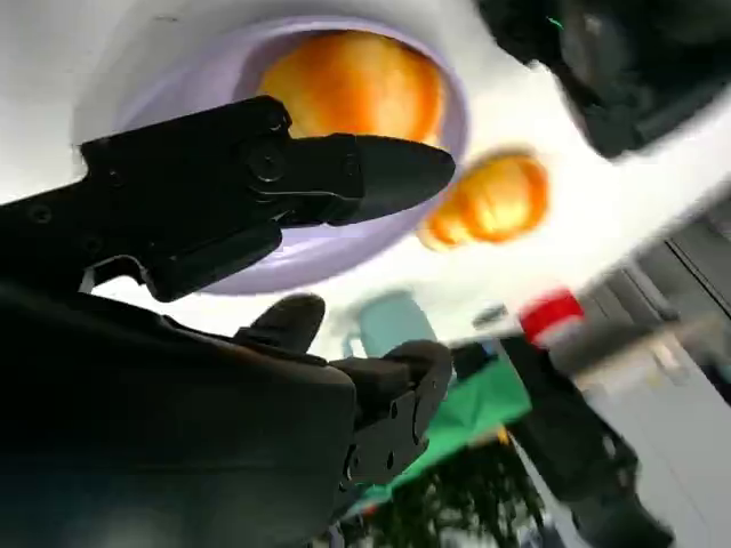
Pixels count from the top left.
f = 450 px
Question: I'm trying to figure out if point (x=681, y=485) or the plate @ (x=194, y=86) is closer to the camera. Which?
Answer: plate @ (x=194, y=86)

Question: Can you measure the bread @ (x=356, y=88) to point (x=589, y=475)? I need it in centimeters. Leave out the unit.
Answer: 140.3

Question: If you stretched a string from the plate @ (x=194, y=86) straight to point (x=681, y=485), how long would it be? I need it in centimeters. Leave out the unit.
Answer: 249.7

Question: How much distance separates the camera from the bread @ (x=356, y=88)? I need it in centimeters. Leave out the unit.
Answer: 18.4

Question: Tell me which of point (x=603, y=300) and point (x=284, y=267) is more distant from the lens.
Answer: point (x=603, y=300)

Question: Estimate the extra distance from the camera to point (x=589, y=475) compared with point (x=633, y=94). I need it in centimeters. Leave out the unit.
Answer: 109.1

Question: What's the distance from my viewpoint to point (x=476, y=427)? I need it in centimeters. Leave out the unit.
Answer: 103.4

